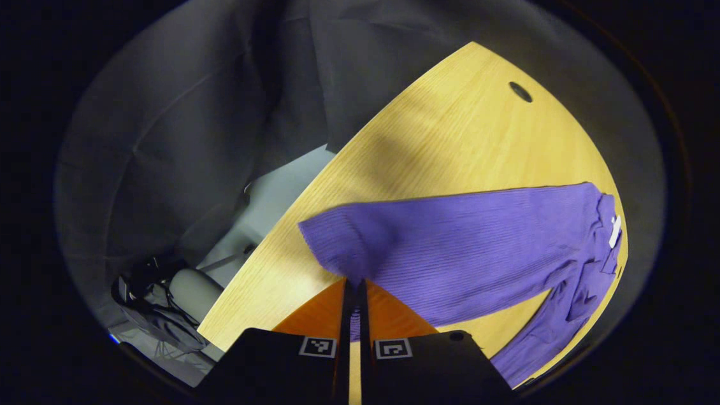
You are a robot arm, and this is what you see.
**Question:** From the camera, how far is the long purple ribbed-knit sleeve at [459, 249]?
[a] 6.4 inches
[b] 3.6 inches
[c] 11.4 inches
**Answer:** [a]

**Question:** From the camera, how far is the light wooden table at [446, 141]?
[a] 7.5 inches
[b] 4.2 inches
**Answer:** [a]

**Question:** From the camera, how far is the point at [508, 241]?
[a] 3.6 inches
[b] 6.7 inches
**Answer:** [b]

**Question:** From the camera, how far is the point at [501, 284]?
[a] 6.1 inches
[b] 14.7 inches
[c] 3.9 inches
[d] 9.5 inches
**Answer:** [a]

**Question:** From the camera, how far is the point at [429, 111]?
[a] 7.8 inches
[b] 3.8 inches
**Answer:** [a]

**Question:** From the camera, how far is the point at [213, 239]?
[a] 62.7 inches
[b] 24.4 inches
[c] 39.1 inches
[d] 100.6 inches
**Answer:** [b]

